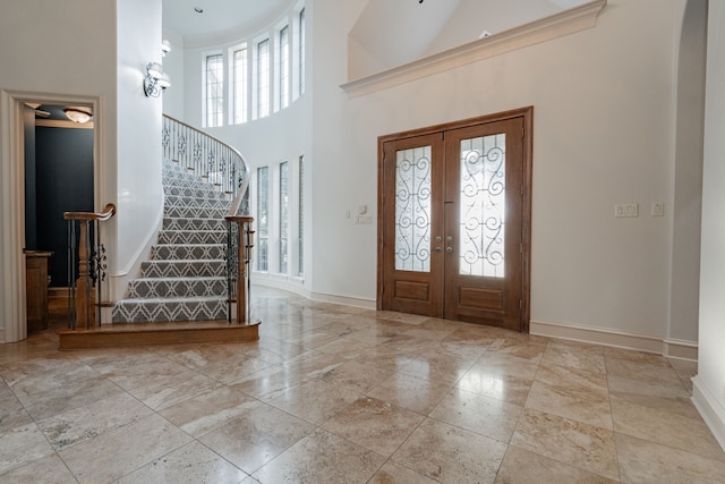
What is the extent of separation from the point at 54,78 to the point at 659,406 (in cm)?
569

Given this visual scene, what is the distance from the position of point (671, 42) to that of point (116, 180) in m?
5.41

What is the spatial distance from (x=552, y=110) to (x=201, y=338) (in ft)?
13.8

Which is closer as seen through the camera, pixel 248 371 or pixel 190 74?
pixel 248 371

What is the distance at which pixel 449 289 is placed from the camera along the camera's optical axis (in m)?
4.34

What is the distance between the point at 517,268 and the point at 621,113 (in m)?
1.74

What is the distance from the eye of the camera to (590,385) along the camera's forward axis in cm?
248

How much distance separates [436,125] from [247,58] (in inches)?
234

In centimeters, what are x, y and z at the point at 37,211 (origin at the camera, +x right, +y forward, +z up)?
(-475, 515, 45)

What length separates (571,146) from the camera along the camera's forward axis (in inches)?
139

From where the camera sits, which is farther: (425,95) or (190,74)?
(190,74)

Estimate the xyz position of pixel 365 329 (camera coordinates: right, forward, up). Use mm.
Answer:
(32, 3959, -982)

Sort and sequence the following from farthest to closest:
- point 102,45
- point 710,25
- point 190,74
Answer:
point 190,74
point 102,45
point 710,25

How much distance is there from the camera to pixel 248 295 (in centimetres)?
378

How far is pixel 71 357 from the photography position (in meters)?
3.01

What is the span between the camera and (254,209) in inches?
309

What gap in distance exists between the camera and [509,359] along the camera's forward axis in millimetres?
2988

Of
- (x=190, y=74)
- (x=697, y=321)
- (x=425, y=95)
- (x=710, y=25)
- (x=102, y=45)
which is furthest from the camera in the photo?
(x=190, y=74)

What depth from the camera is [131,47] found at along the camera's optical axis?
13.0 feet

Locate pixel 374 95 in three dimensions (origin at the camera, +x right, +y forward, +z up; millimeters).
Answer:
(166, 4914, 2042)

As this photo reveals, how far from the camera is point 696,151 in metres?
2.93

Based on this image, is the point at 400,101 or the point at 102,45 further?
the point at 400,101

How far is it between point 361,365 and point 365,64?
4374 mm
